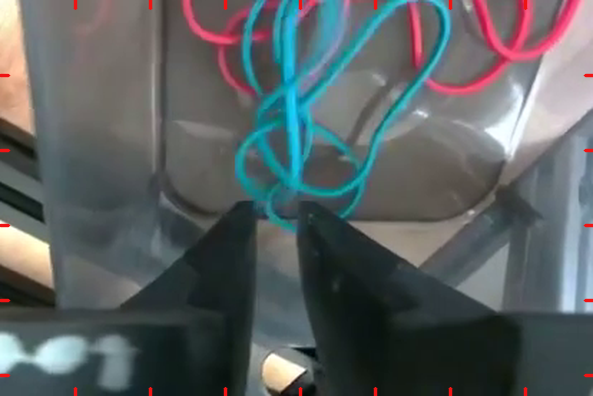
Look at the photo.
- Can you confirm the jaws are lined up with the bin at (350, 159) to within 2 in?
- Yes.
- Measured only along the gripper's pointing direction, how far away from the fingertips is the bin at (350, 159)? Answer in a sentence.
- I'd say 2.0 in.
